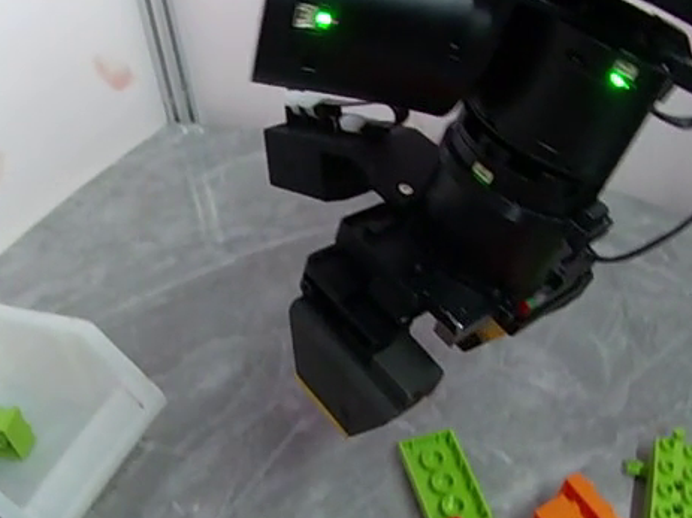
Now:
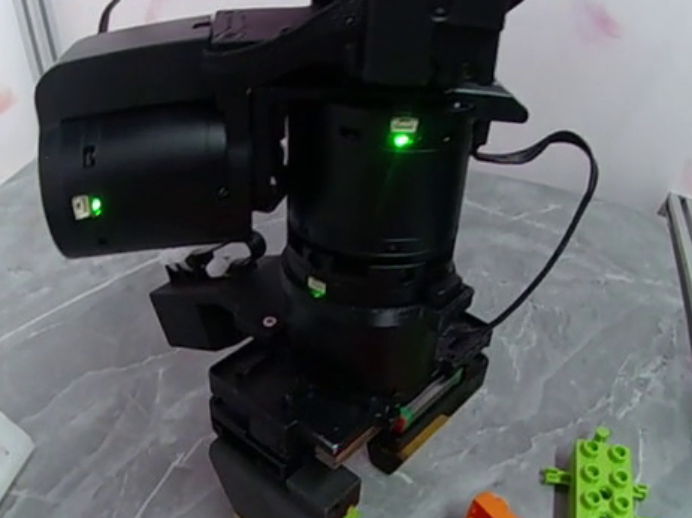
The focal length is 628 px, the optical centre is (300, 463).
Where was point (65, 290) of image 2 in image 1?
[190, 263]
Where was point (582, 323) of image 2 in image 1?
[667, 332]
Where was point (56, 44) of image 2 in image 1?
[176, 34]
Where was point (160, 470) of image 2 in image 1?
[284, 433]
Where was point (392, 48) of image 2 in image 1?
moved
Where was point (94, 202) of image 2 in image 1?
moved
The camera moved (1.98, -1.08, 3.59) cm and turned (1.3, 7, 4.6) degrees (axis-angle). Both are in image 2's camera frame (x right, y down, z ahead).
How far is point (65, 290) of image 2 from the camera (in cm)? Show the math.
Same point in image 1: (190, 263)
Lens distortion: too large to triangulate
Depth ≈ 44.9 cm
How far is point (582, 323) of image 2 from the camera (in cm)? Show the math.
Same point in image 1: (667, 332)
Lens distortion: too large to triangulate
Depth ≈ 38.0 cm
